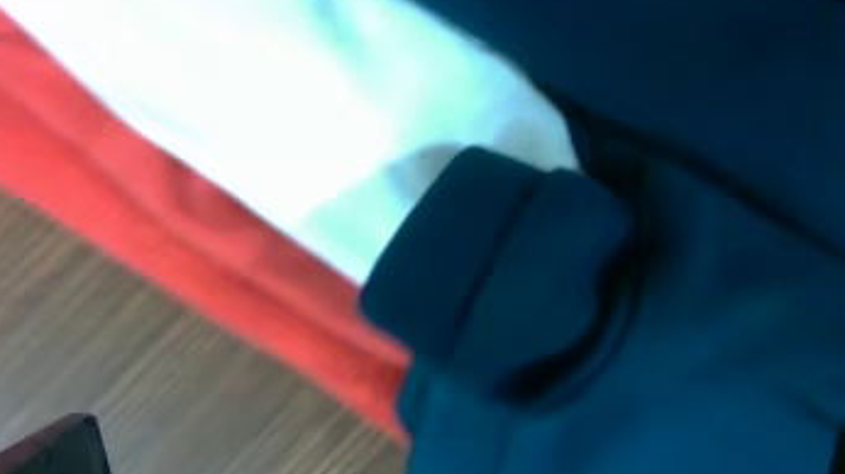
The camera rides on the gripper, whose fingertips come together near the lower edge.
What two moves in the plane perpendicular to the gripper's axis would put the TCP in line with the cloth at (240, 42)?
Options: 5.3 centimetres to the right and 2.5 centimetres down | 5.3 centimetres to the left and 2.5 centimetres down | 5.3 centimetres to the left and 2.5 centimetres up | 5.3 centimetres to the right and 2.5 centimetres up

5.3 centimetres to the left and 2.5 centimetres up

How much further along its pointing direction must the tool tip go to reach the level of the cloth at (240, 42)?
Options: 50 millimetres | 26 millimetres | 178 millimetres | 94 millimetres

94 millimetres

